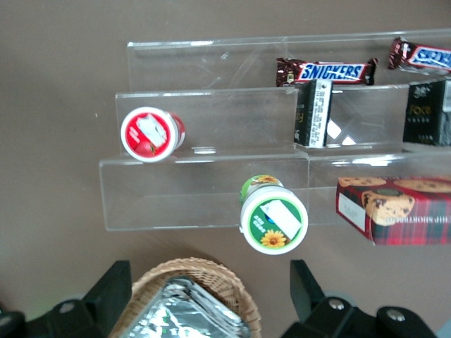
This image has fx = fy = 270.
Question: Tell me whether the lid at column 149, row 134 is left or right of the end effector.
Answer: Left

Question: If we only count the gripper's forward direction, how far is the lid at column 149, row 134 from the fingertips?
Answer: 12.4 centimetres

Question: How far do you have to raise or lower the gripper, in its own frame, to point straight at the lid at column 149, row 134?
Answer: Up 7.3 centimetres

